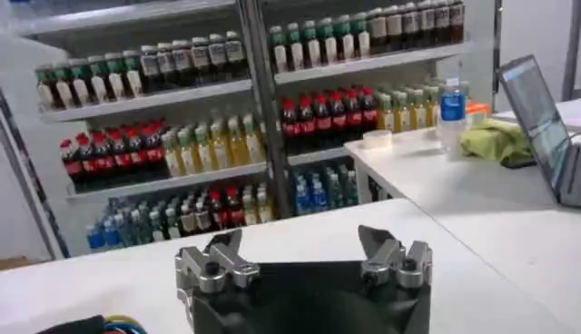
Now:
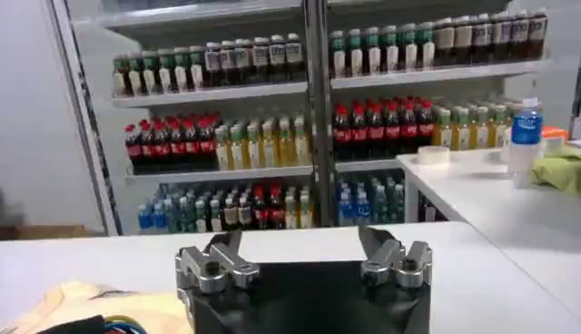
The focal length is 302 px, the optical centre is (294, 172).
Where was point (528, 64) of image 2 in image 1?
[453, 47]
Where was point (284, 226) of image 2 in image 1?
[245, 225]
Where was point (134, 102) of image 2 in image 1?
[67, 115]
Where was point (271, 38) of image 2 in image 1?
[210, 37]
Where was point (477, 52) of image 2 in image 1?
[407, 38]
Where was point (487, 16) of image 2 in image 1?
[413, 5]
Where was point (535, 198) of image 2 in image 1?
[464, 168]
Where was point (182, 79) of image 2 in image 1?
[119, 86]
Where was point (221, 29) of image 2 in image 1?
[155, 31]
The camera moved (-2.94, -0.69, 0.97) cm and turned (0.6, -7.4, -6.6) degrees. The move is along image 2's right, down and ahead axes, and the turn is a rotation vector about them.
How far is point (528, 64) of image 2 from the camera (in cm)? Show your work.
Same point in image 1: (453, 47)
Lens distortion: small
With the camera's turn undone = (453, 47) rotated by (-0.6, 7.4, 6.6) degrees = (521, 63)
Parallax in x = 521 - 528 = -7 px, too small to triangulate
Depth by eye ≈ 120.9 cm
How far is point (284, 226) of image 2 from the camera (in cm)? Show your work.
Same point in image 1: (245, 225)
Lens distortion: small
With the camera's turn undone = (245, 225) rotated by (-0.6, 7.4, 6.6) degrees = (278, 224)
Parallax in x = 278 - 284 = -6 px, too small to triangulate
Depth by eye ≈ 143.2 cm
